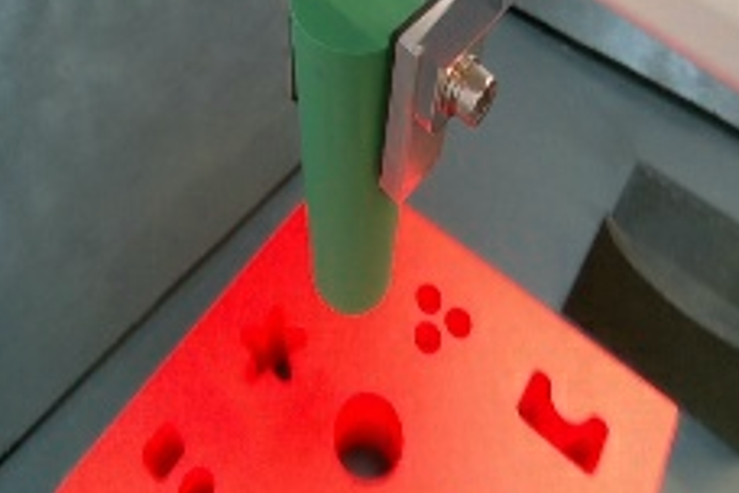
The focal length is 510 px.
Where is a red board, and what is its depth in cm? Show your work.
Location: (520, 488)
Edge pixels: (118, 421), (675, 421)
Size in pixels = 675 - 118 = 557 px
Real size ≈ 29.1 cm
Depth = focal length · real size / size in pixels = 510 · 29.1 / 557 = 26.6 cm
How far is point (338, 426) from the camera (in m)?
0.27
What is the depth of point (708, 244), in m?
0.35
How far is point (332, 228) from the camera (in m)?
0.16
